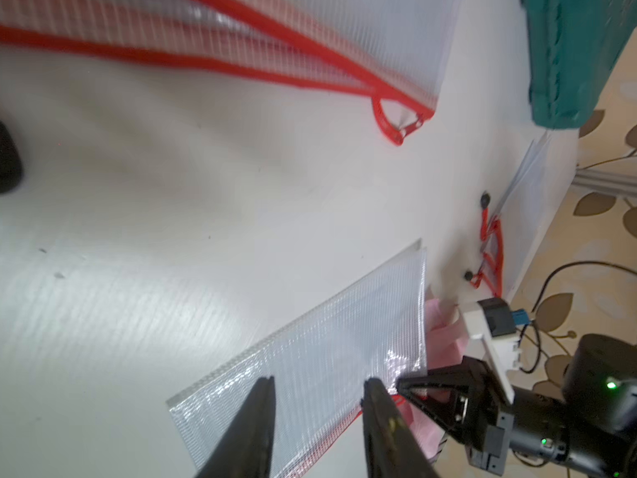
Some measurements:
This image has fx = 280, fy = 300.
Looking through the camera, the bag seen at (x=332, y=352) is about 25 centimeters away.
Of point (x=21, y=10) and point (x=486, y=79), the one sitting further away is point (x=486, y=79).
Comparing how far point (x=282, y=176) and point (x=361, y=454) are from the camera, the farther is point (x=361, y=454).
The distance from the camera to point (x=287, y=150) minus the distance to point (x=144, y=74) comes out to 5 centimeters.
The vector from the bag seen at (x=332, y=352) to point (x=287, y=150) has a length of 17 centimeters.
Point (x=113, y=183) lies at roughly 11 centimeters from the camera.
